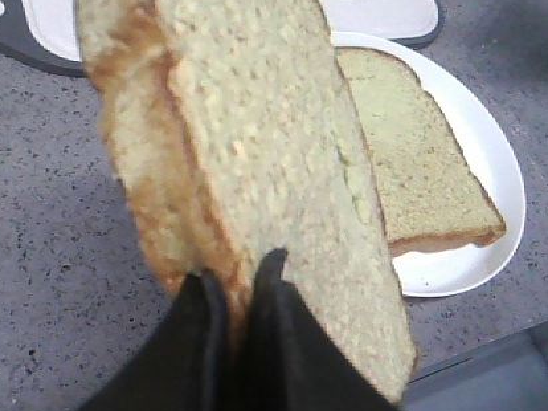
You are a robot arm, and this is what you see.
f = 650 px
Operator: Guess how far the spot at (164, 25) is from the lens.
A. 114 mm
B. 25 mm
C. 54 mm
D. 12 mm
Robot: A.
Operator: Need depth of the spot at (323, 102) from the camera.
A. 170 mm
B. 80 mm
C. 37 mm
D. 17 mm
Robot: A.
Operator: In this image, is the spot at (129, 382) over 59 mm away from the camera?
A. Yes
B. No
Robot: A.
Operator: How far into the scene is the spot at (363, 390), counting from the camera?
A. 304 mm
B. 45 mm
C. 161 mm
D. 85 mm
Robot: D.
Operator: The spot at (164, 25) from the spot at (152, 318), distance?
A. 387 mm
B. 213 mm
Robot: B.
Operator: Camera distance of the spot at (76, 297)?
A. 297 mm
B. 85 mm
C. 159 mm
Robot: A.
Operator: Depth to the spot at (85, 194), please.
A. 185 mm
B. 996 mm
C. 324 mm
D. 568 mm
Robot: C.
